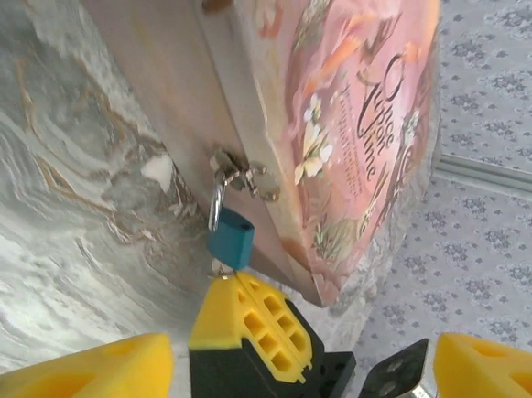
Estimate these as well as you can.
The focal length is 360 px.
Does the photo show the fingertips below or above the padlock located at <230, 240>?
Below
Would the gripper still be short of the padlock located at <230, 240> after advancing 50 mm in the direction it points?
Yes
